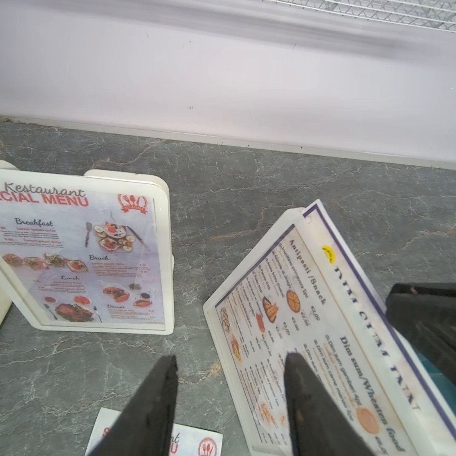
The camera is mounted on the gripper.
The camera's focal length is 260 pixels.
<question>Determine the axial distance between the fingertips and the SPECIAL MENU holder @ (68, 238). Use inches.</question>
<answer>approx. 4.9 in</answer>
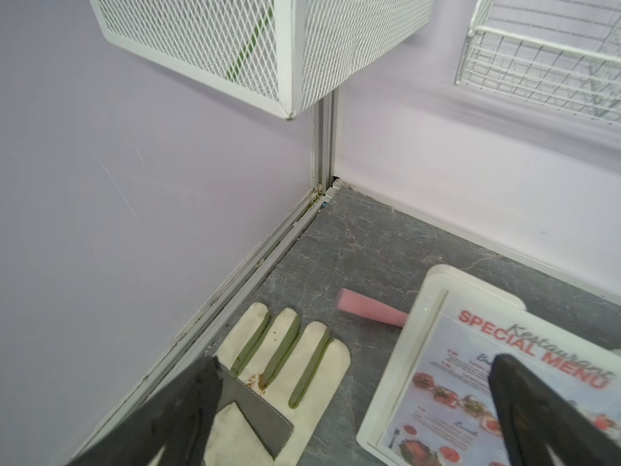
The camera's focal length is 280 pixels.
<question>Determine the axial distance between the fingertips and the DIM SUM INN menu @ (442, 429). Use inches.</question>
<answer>approx. 2.6 in</answer>
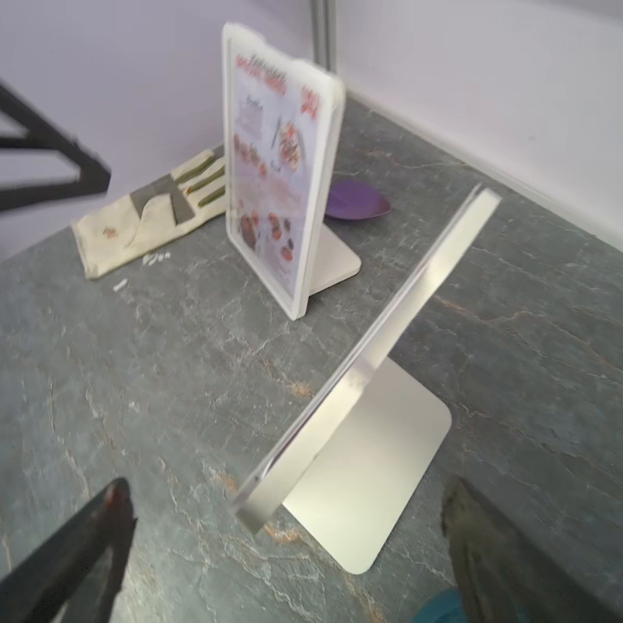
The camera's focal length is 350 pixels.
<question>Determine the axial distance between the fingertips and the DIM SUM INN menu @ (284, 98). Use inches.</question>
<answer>approx. 9.6 in</answer>
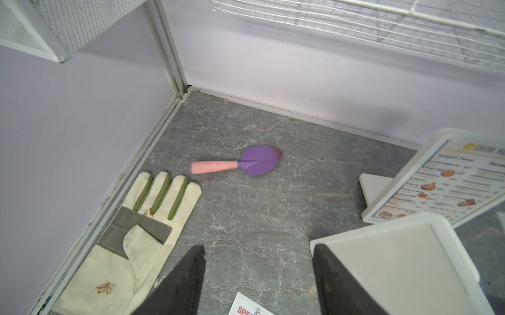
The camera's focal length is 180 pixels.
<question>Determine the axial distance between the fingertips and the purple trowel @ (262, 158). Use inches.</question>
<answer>approx. 12.5 in</answer>
